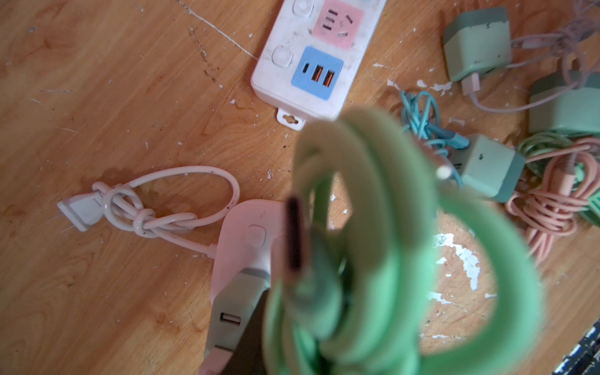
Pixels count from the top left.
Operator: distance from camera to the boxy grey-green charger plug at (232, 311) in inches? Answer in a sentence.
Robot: The boxy grey-green charger plug at (232, 311) lies at roughly 4.8 inches from the camera.
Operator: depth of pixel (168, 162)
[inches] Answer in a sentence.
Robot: The range from the camera to pixel (168, 162) is 8.1 inches.
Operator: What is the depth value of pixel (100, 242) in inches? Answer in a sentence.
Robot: As far as I can tell, pixel (100, 242) is 8.1 inches from the camera.
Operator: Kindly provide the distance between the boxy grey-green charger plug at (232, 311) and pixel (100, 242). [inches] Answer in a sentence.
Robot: A straight line from the boxy grey-green charger plug at (232, 311) to pixel (100, 242) would be 7.0 inches long.
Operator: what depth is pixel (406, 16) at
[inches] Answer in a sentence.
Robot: Pixel (406, 16) lies at roughly 8.0 inches from the camera.
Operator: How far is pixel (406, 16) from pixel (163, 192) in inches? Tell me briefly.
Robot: Straight-line distance, pixel (406, 16) to pixel (163, 192): 11.2 inches.
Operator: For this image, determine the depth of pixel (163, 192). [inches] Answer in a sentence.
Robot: Along the camera's viewing axis, pixel (163, 192) is 8.1 inches out.
